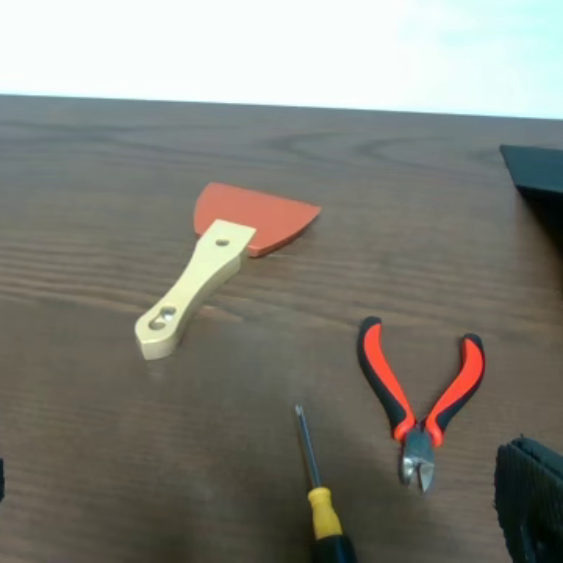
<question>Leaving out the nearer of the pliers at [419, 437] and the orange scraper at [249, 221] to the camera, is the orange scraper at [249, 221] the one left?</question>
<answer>Yes</answer>
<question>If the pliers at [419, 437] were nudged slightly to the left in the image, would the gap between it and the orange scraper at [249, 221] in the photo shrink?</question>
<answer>Yes</answer>
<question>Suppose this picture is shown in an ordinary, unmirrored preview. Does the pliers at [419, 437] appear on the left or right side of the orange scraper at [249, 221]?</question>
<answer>Right</answer>
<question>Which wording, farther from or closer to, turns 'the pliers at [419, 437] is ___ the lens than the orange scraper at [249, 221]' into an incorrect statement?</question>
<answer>Farther from</answer>
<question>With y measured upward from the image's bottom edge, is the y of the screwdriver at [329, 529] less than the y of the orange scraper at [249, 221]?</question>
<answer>Yes</answer>
